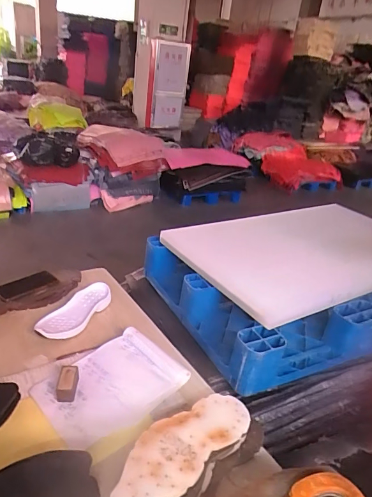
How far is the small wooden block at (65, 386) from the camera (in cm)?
77.8
